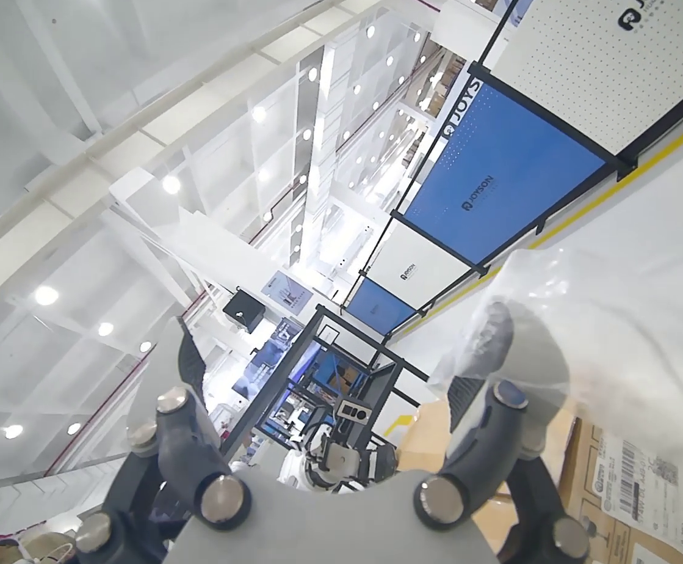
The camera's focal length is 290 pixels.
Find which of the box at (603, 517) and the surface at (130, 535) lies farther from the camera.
The box at (603, 517).
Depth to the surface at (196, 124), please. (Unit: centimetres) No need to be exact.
350 centimetres.
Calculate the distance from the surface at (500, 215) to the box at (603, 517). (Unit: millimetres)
2281 millimetres.
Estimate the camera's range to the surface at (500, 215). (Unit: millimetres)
2135 millimetres.
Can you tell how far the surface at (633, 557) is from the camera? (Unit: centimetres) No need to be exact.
17 centimetres.
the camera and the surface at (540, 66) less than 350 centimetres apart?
Yes.
